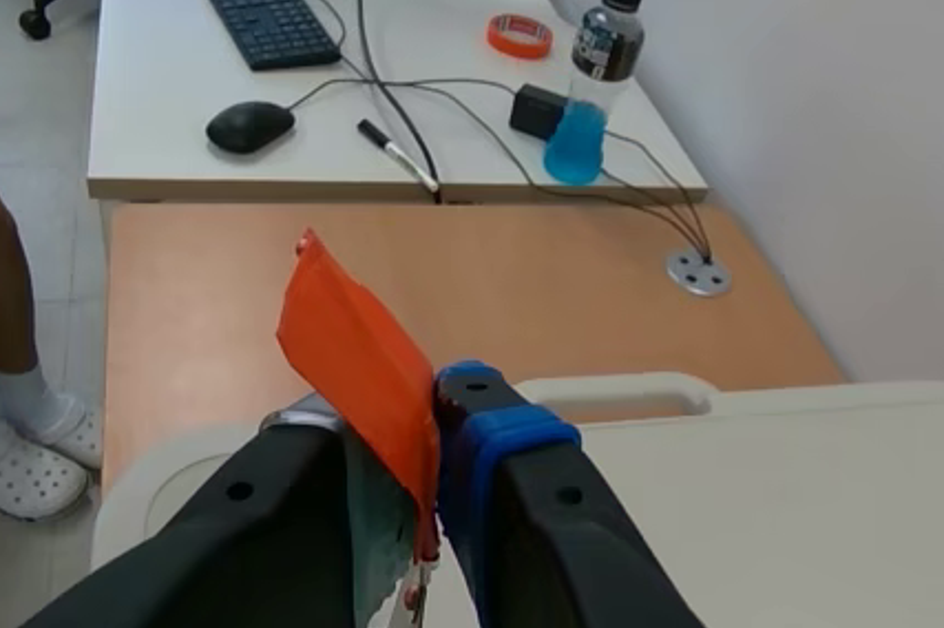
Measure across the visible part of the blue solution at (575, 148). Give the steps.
Real size ≈ 9.0 cm
Endpoints: (568, 181), (587, 102)
Size in the image = √((587 − 568)² + (181 − 102)²) = 81 px
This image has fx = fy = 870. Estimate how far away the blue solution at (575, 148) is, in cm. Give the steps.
Depth = focal length × real size / size in the image = 870 × 9.0 / 81 = 96.7 cm
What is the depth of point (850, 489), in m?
0.471
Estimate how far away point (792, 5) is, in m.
0.918
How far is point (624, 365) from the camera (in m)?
0.822
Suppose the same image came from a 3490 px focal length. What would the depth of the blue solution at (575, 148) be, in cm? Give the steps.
Depth = focal length × real size / size in the image = 3490 × 9.0 / 81 = 387.8 cm
